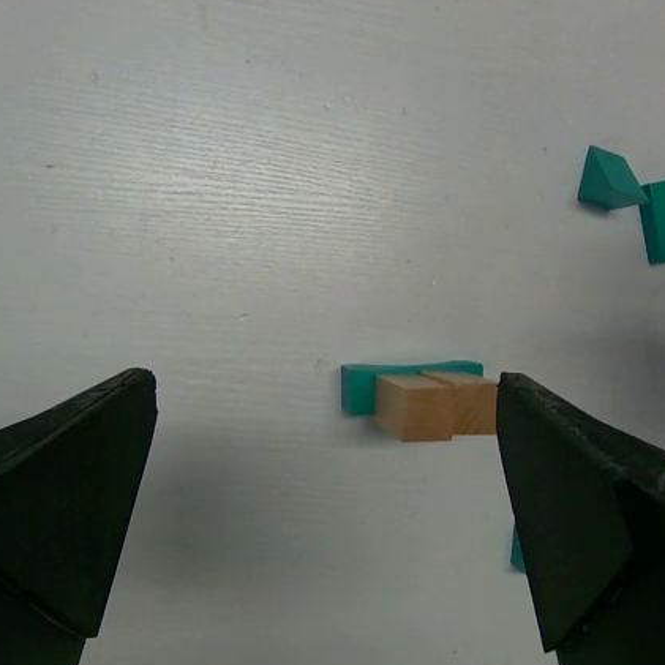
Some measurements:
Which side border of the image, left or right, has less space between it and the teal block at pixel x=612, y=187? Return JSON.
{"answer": "right"}
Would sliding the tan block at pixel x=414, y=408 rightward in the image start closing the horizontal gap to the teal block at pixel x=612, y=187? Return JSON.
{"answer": "yes"}
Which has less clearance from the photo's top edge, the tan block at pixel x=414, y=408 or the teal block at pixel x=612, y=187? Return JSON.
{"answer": "the teal block"}
